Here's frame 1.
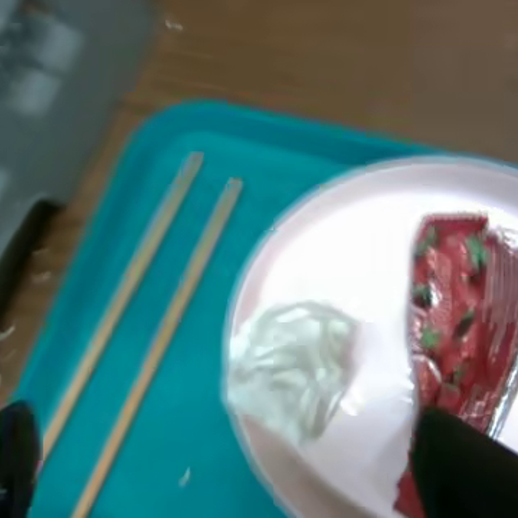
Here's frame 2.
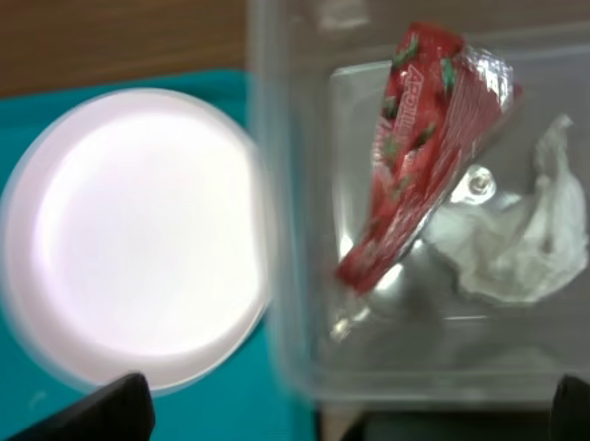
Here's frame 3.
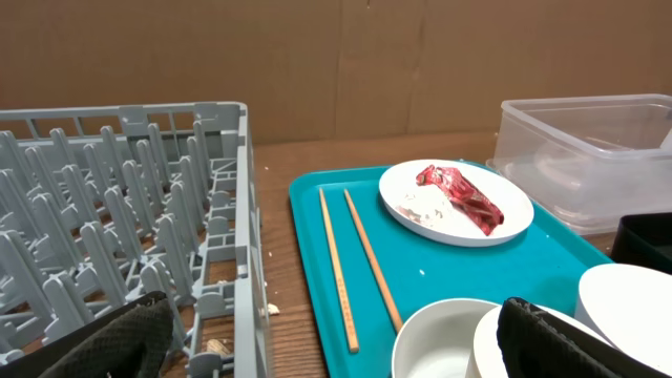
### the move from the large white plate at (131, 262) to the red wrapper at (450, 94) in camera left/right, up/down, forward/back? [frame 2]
19 cm to the right / 9 cm up / 7 cm back

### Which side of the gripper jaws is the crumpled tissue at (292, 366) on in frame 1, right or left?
Right

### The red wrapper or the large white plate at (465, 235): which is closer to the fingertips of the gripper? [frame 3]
The large white plate

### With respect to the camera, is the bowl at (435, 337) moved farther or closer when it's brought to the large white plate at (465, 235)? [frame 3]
Farther

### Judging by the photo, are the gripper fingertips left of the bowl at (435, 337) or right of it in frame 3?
Left

